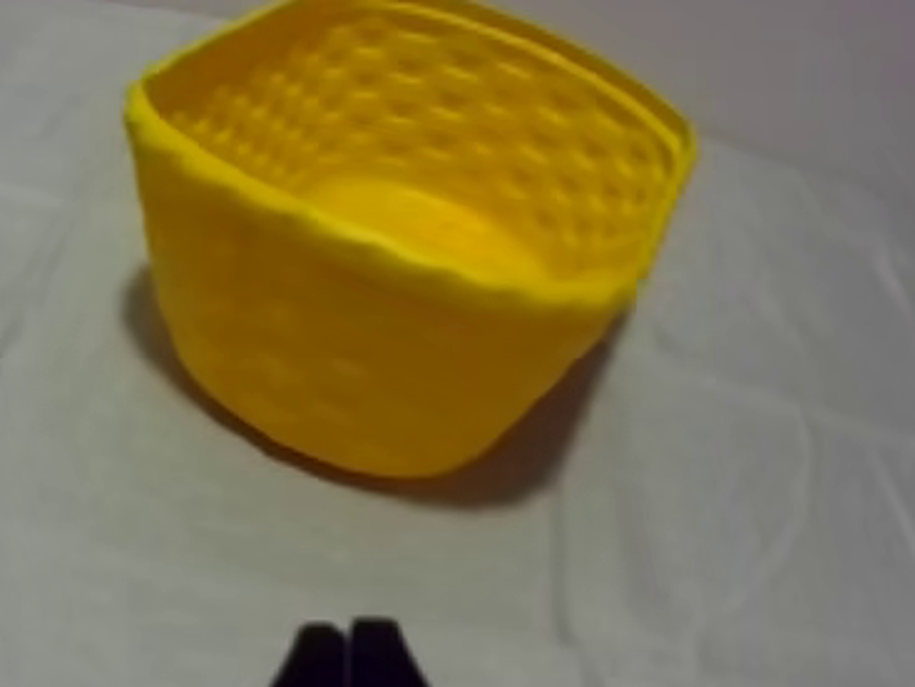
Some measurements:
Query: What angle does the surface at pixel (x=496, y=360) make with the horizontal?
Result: 80°
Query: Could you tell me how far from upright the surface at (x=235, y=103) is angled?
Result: 11°
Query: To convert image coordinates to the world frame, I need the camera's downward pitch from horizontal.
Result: 39°
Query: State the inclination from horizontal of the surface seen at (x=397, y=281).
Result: 88°
